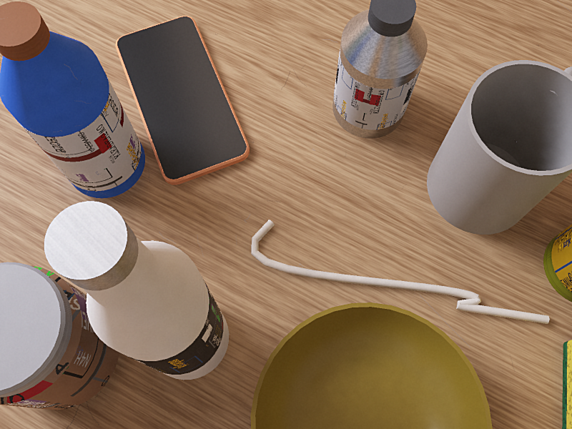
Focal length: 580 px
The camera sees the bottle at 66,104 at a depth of thirty-five centimetres.
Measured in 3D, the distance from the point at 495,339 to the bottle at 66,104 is thirty-four centimetres.
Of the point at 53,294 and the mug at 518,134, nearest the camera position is the point at 53,294.
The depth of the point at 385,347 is forty-one centimetres.
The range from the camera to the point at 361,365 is forty-two centimetres.
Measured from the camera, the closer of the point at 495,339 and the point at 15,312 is the point at 15,312.
